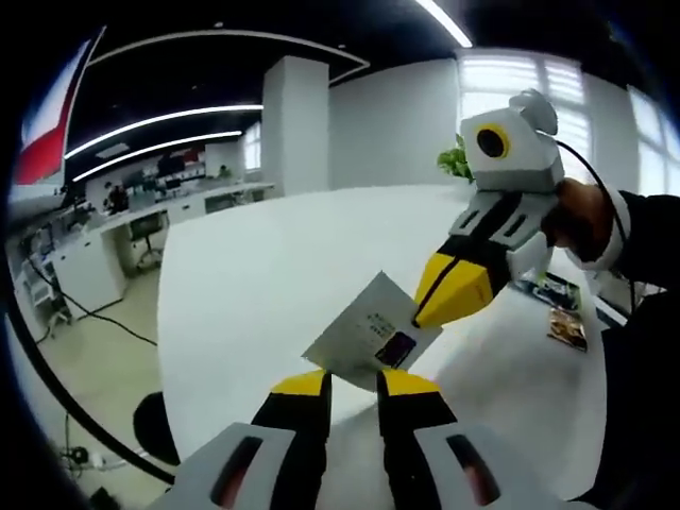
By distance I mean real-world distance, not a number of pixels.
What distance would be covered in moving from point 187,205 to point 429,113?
2938mm

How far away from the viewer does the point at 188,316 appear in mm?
209

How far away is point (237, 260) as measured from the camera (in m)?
0.35

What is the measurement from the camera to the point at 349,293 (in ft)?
0.86

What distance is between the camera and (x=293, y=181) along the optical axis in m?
2.62

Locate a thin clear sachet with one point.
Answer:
(361,335)

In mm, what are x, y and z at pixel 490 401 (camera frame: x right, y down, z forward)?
(104, 98, 121)

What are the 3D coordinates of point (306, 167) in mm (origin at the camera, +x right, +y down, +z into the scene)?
(-563, -1303, 2658)

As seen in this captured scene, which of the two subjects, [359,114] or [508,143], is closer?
[508,143]

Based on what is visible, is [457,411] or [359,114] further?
[359,114]

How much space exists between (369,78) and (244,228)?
3.52 metres

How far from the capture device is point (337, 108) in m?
3.17

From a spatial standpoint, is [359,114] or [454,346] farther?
[359,114]

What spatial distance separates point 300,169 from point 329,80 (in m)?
2.01

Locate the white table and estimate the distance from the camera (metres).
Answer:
(255, 266), 0.329 metres

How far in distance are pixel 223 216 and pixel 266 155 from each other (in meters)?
2.51

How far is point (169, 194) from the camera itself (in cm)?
318.7

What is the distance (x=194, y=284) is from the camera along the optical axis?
0.28 m

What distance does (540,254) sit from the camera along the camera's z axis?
101mm
